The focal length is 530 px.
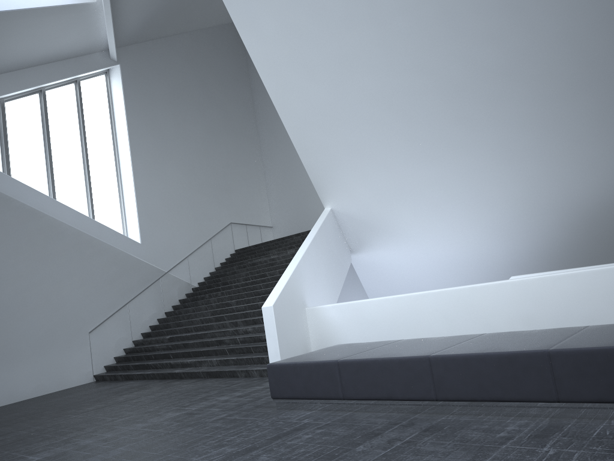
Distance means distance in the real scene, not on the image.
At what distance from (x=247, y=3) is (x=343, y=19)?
2074 millimetres

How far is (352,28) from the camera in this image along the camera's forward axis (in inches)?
384

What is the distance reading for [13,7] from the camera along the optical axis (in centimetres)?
1169

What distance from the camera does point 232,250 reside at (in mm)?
20956

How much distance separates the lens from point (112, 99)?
17.2m

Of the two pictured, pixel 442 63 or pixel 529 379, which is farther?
pixel 442 63

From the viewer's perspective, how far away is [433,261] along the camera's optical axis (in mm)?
15099

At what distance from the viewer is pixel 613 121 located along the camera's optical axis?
8873 mm

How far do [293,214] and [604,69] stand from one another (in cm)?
1612

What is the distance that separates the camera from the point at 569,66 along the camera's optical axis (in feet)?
27.6

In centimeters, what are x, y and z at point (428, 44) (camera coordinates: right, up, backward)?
(212, 325, -928)

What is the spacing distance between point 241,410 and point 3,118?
35.6 ft

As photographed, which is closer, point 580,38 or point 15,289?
point 580,38

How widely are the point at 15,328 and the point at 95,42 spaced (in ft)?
28.0

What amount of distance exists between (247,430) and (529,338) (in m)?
3.10

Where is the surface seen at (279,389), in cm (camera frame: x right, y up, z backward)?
(-34, -195, -655)

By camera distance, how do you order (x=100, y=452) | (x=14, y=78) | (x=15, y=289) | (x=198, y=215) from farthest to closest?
1. (x=198, y=215)
2. (x=14, y=78)
3. (x=15, y=289)
4. (x=100, y=452)

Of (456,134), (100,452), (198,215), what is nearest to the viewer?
(100,452)

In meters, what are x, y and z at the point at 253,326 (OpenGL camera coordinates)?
(-1.23, -2.20, -12.23)

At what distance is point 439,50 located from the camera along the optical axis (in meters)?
9.29

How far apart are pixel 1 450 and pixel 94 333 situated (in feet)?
25.0

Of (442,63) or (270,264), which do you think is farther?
(270,264)

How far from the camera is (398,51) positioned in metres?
9.70
